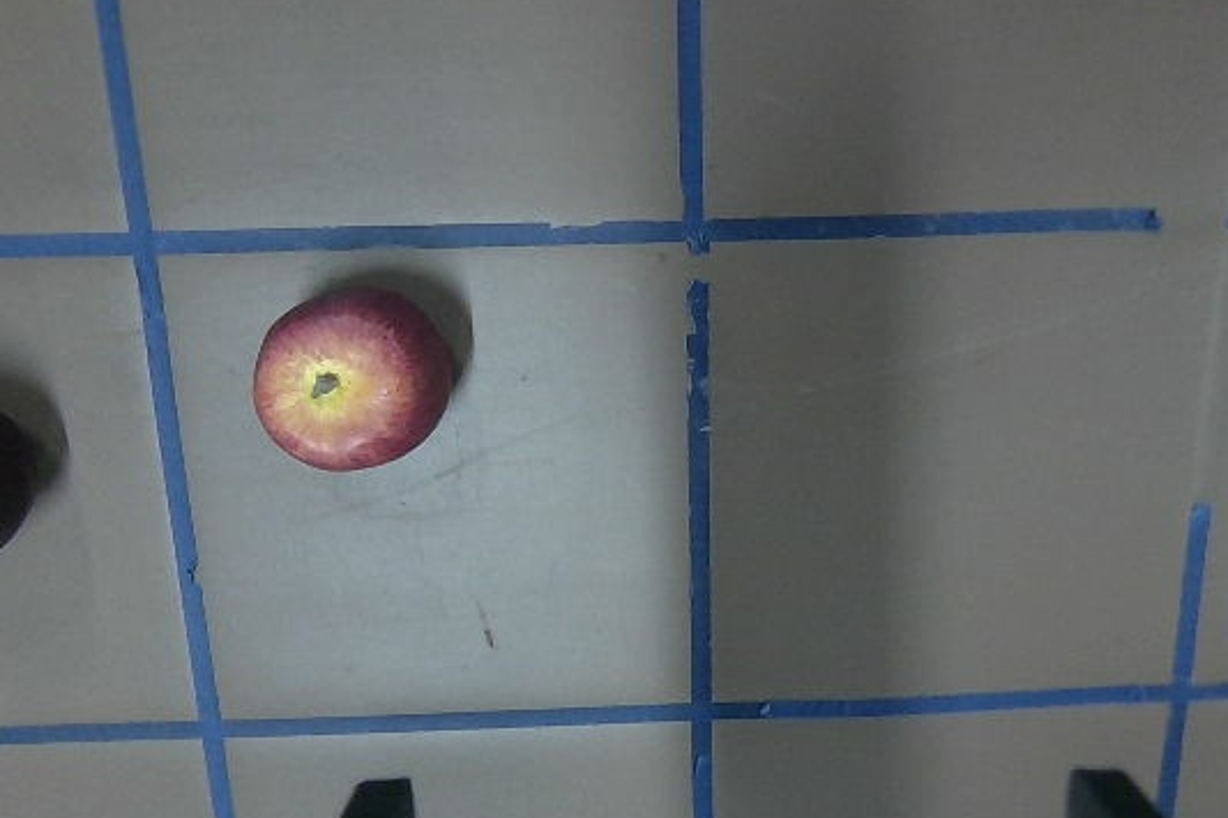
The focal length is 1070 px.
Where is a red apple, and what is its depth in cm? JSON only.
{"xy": [355, 374], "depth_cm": 41.5}
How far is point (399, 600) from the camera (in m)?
0.509
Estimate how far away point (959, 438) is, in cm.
49.5
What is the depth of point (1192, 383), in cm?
49.1
